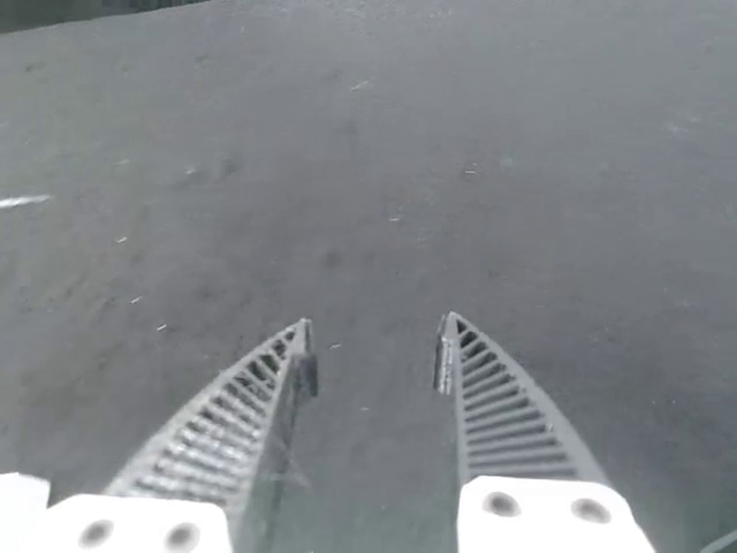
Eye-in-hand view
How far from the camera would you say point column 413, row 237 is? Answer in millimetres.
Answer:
246 millimetres
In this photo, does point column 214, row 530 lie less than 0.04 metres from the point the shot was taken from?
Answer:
no
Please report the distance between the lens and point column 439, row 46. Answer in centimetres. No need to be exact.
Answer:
31 centimetres
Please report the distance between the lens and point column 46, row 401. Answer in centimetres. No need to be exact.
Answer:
23 centimetres
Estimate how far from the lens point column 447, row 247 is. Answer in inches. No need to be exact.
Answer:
9 inches
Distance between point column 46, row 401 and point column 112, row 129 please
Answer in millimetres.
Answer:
171 millimetres
